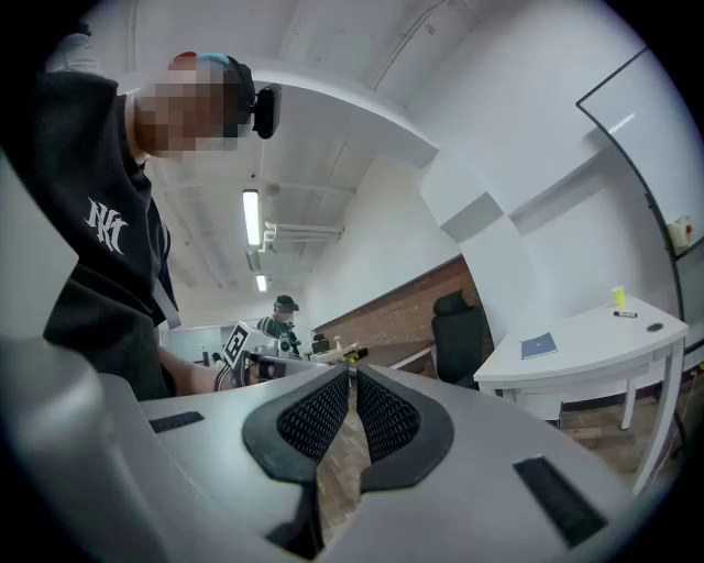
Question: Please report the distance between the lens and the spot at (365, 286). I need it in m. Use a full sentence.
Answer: From the lens, the spot at (365, 286) is about 2.370 m away.

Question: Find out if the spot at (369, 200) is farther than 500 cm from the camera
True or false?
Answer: False.

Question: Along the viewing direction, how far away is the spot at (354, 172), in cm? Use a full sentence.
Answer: The camera is separated from the spot at (354, 172) by 204.2 cm.

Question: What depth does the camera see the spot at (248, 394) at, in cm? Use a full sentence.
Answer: From the viewpoint of this photo, the spot at (248, 394) is 6.3 cm away.

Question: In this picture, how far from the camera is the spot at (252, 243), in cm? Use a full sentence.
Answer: The spot at (252, 243) sits 245.1 cm from the camera.

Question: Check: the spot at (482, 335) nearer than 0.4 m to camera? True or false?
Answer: False.

